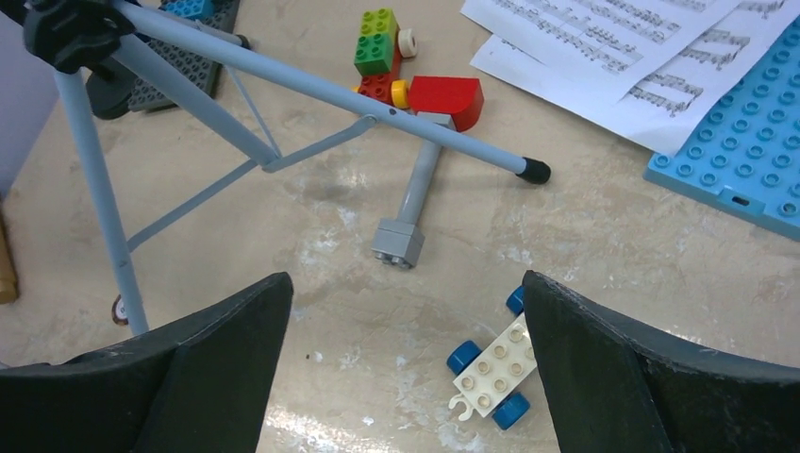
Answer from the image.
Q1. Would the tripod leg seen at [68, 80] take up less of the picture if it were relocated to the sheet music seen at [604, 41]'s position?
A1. yes

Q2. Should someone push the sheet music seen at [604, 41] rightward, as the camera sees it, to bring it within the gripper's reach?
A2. no

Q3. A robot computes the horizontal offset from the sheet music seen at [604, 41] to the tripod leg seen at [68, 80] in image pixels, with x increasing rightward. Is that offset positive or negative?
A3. negative

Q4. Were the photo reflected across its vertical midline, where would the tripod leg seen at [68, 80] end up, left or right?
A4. right

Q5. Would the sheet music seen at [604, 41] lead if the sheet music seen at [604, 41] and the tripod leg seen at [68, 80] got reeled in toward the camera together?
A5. no

